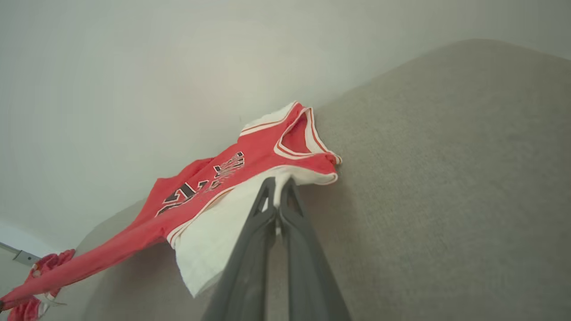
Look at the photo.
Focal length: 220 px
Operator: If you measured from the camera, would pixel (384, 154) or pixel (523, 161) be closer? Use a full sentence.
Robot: Of pixel (523, 161) and pixel (384, 154), the one nearer the lens is pixel (523, 161).
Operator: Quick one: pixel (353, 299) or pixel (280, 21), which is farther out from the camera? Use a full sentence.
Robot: Measured from the camera, the farther of pixel (280, 21) and pixel (353, 299) is pixel (280, 21).
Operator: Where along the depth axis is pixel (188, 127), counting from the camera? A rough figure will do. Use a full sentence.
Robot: The camera depth at pixel (188, 127) is 59 centimeters.
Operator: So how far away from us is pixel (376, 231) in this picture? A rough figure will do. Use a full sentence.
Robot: The z-distance from the camera to pixel (376, 231) is 19 centimeters.
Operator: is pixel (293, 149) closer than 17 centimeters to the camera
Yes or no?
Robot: no
